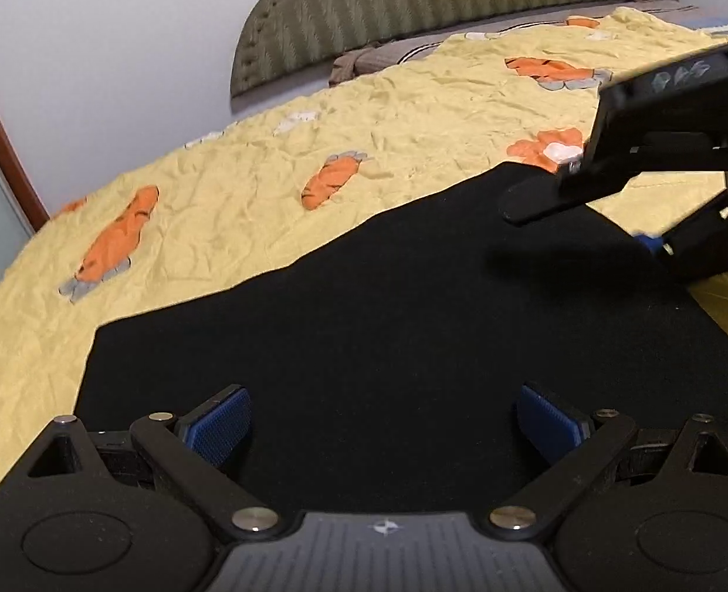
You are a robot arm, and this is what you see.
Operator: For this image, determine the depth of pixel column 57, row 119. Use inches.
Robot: Roughly 40.3 inches.
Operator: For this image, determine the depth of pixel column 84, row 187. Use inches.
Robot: Roughly 46.1 inches.
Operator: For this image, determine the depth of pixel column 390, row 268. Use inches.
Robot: Roughly 8.7 inches.
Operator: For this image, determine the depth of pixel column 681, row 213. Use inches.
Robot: Roughly 8.4 inches.
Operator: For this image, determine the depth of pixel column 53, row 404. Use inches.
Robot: Roughly 9.5 inches.
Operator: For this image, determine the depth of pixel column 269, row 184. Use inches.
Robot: Roughly 16.2 inches.
